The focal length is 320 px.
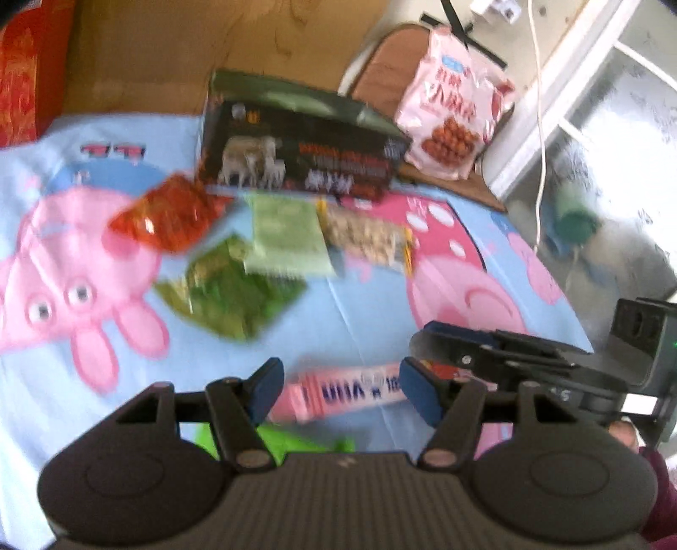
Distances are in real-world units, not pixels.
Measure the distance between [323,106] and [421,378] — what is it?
1.121 feet

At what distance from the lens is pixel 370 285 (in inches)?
9.69

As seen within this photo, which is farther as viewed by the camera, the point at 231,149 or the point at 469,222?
the point at 469,222

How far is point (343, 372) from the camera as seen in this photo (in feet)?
0.607

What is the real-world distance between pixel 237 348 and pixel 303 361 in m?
0.039

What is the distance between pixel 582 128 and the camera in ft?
1.508

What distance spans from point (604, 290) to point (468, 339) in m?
0.535

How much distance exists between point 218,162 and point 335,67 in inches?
11.23

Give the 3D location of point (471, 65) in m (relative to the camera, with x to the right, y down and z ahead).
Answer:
(0.181, -0.328, 0.345)

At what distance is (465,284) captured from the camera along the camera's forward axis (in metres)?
0.308

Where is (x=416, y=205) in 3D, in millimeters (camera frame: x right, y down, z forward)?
(87, -107, 378)

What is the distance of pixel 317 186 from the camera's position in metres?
0.287

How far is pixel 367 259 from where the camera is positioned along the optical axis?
263 millimetres

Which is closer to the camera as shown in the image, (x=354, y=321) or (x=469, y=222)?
(x=354, y=321)

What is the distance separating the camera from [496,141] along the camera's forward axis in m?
0.596

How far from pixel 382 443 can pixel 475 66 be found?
0.490 metres

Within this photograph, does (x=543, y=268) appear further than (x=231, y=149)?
Yes

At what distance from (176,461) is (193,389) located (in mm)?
99

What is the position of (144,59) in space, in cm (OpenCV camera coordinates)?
(-25.6, -29.3, 25.4)

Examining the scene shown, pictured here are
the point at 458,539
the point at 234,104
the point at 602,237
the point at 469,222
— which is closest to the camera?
the point at 458,539

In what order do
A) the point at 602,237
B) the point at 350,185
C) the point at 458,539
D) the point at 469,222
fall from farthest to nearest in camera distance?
the point at 602,237
the point at 469,222
the point at 350,185
the point at 458,539

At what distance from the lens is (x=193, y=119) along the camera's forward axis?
31.1cm

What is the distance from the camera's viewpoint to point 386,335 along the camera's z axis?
0.727 feet
